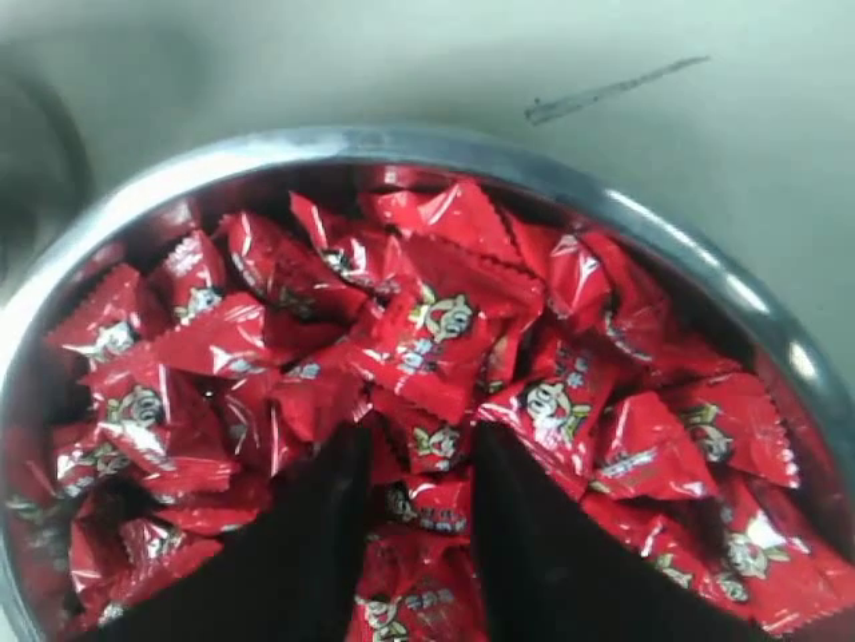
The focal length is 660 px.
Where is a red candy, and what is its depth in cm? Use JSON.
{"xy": [731, 420], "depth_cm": 14.9}
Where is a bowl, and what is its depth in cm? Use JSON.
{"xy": [318, 159], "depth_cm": 13.5}
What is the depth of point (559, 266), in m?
0.149
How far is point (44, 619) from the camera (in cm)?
19.8
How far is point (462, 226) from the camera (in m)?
0.147
